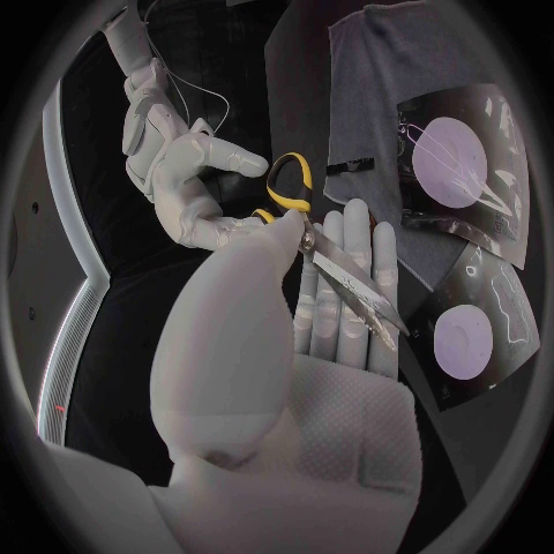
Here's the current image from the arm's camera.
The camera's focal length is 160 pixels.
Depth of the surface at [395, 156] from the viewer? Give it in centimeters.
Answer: Approx. 14.8 centimeters
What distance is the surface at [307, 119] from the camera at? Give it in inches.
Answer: Approx. 12.6 inches
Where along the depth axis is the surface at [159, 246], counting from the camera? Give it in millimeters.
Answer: Approx. 1215 millimeters
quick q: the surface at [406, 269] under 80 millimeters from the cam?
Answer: No
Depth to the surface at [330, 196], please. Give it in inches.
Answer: Approx. 12.1 inches
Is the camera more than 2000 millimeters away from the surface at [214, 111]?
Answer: No
